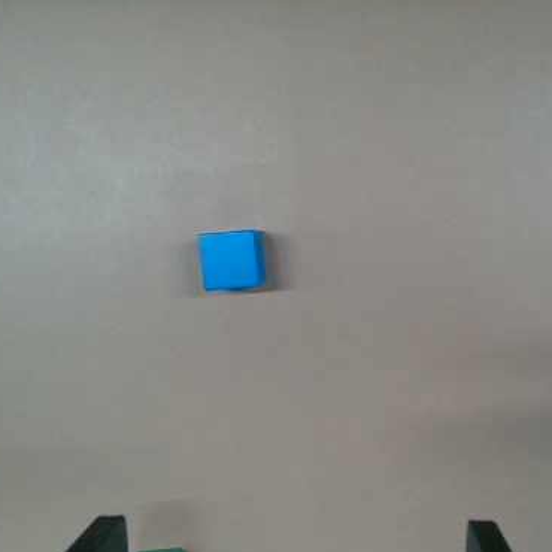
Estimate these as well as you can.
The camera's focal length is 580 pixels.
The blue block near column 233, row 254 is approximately 0.053 meters in width.
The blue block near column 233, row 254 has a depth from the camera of 0.501 meters.
